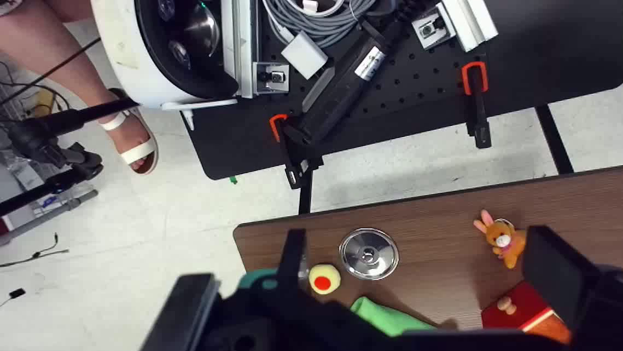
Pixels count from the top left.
Picture-wise, does getting the green cloth at x=389, y=318 to the shiny metal lid at x=369, y=254 require moving it down or up?
up
To put the pale yellow ball at x=325, y=276 where the red-fronted drawer at x=522, y=301 is, should it go right or left in the photo?
right
Horizontally in the image, is the red-fronted drawer at x=522, y=301 on the left or the right of the green cloth at x=389, y=318?
right
